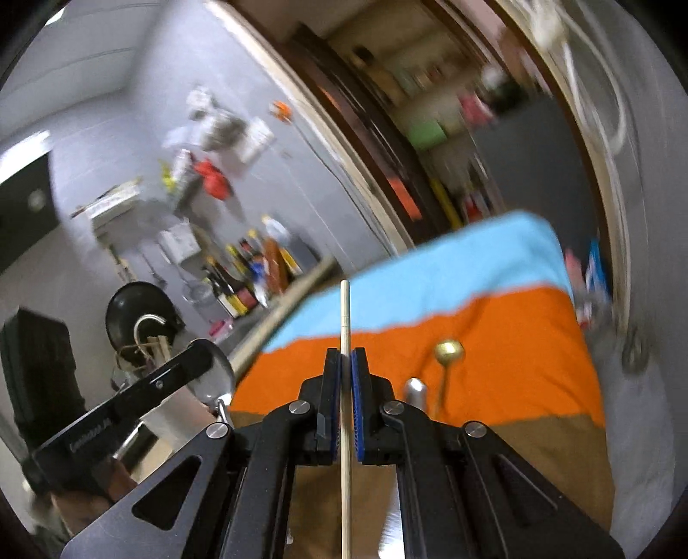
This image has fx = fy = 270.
the brass-coloured spoon near <449, 353> distance to camera	23.3 cm
the metal spoon near <215, 374> camera distance	15.8 cm
the silver handle near <415, 391> depth value	22.0 cm
far object point <238, 294> vs point <403, 423>	point <238, 294>
